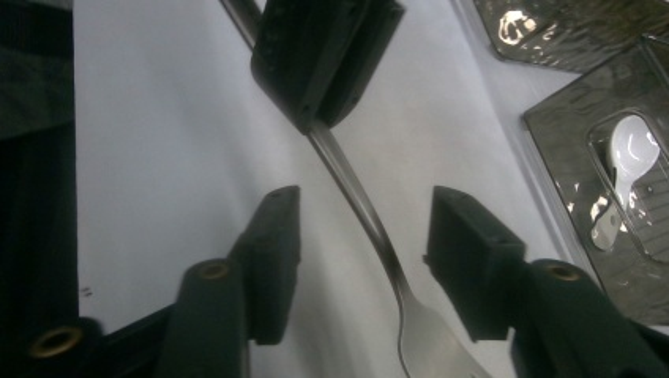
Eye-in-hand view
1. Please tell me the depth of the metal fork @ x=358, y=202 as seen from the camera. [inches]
The metal fork @ x=358, y=202 has a depth from the camera of 4.2 in.
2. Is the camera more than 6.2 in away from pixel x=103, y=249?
no
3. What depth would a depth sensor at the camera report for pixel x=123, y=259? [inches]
From where the picture was taken, pixel x=123, y=259 is about 4.4 in away.
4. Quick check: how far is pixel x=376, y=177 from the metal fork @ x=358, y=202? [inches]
Between pixel x=376, y=177 and the metal fork @ x=358, y=202, the distance is 2.6 in.
